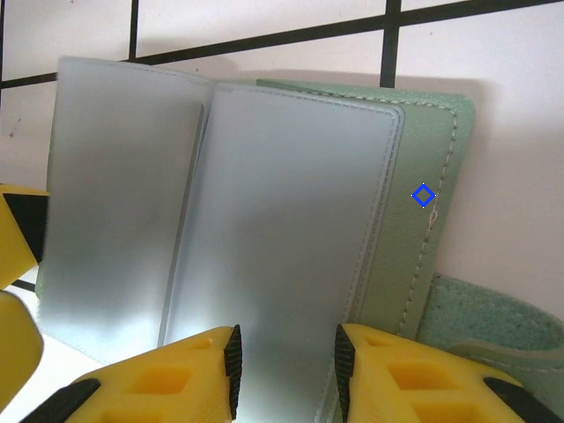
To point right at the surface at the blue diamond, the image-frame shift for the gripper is up.
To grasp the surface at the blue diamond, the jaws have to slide right.
